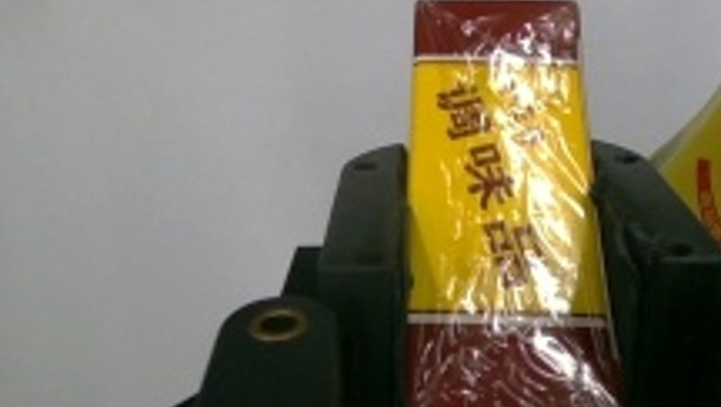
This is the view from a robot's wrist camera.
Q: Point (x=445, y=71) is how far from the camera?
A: approx. 10.7 centimetres
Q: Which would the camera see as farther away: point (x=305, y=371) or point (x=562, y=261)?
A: point (x=562, y=261)
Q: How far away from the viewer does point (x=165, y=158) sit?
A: approx. 29.9 centimetres
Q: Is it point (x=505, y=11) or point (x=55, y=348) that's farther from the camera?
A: point (x=55, y=348)
